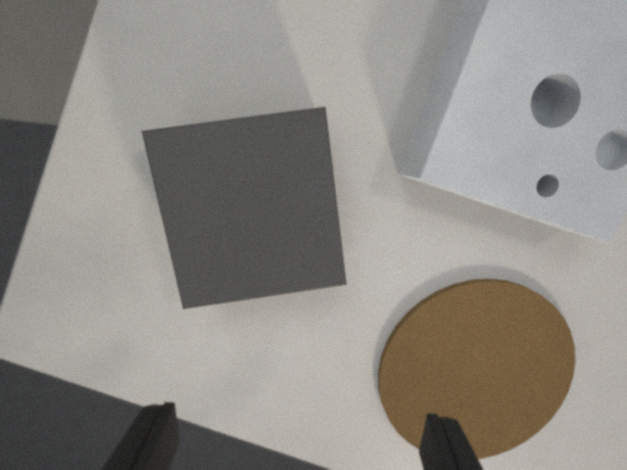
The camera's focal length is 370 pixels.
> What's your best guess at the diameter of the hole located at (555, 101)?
about 0.018 m
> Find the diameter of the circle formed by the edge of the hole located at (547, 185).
about 0.008 m
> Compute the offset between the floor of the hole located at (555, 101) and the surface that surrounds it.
about 0.014 m
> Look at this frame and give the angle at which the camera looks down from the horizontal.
about 77 degrees
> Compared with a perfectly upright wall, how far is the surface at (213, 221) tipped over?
about 90 degrees
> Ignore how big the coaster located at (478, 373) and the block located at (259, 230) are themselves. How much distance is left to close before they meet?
about 0.043 m
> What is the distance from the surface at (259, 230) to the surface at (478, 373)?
about 0.129 m
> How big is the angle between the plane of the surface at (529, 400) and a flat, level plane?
about 0 degrees
